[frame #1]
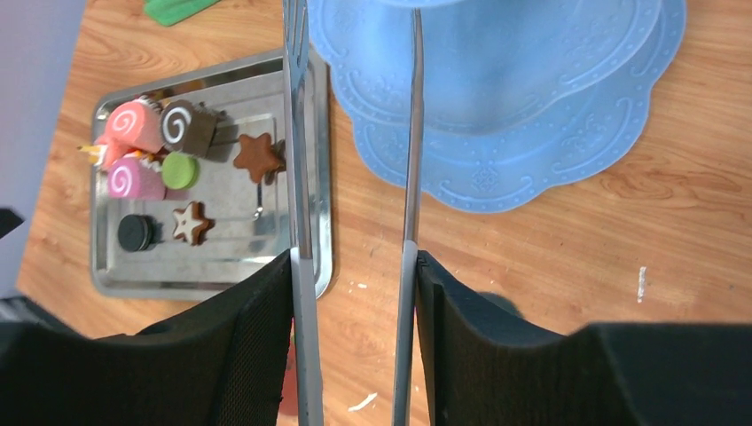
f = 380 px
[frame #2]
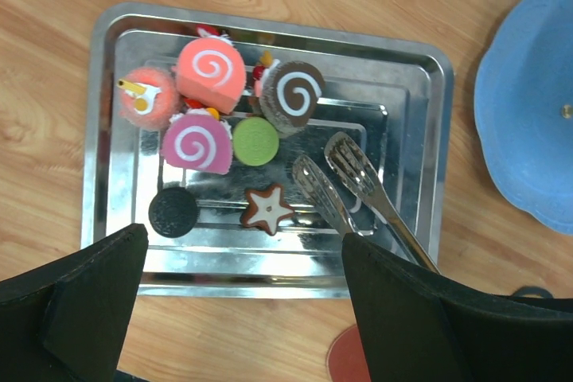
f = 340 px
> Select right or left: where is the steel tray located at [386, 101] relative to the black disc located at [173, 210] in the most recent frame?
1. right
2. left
1
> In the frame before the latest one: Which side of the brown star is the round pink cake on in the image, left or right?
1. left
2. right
1
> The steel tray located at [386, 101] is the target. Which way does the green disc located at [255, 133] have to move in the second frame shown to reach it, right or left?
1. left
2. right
2
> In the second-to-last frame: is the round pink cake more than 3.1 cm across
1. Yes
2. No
1
